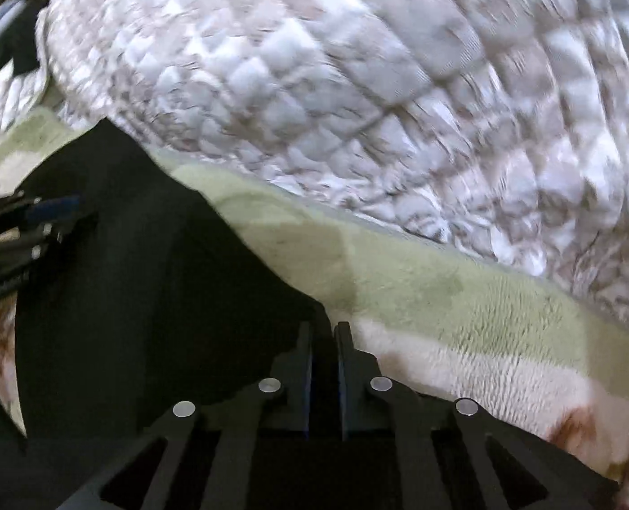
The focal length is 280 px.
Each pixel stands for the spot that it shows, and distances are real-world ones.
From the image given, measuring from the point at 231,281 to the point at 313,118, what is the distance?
0.361 feet

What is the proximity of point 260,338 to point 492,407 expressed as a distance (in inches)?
4.49

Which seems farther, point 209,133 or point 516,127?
point 209,133

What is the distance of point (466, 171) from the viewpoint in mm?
146

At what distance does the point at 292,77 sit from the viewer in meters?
0.140

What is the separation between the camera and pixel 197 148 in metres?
0.217

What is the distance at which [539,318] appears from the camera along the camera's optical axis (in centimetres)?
11.3

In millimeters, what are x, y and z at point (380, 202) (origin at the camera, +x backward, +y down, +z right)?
(-186, -37, 45)

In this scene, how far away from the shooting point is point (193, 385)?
0.103m

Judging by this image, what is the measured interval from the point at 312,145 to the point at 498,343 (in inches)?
6.54

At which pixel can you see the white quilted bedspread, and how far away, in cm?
[368,94], 13.4 cm

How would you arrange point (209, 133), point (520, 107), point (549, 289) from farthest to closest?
1. point (209, 133)
2. point (549, 289)
3. point (520, 107)

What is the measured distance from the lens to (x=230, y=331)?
0.119 m

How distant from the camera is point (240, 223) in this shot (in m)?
0.158

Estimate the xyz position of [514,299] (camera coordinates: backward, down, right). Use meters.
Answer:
(-0.126, 0.025, 0.113)

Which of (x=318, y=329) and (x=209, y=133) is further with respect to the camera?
(x=209, y=133)

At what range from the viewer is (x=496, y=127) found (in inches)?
4.66

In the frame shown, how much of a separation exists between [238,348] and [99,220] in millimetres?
141
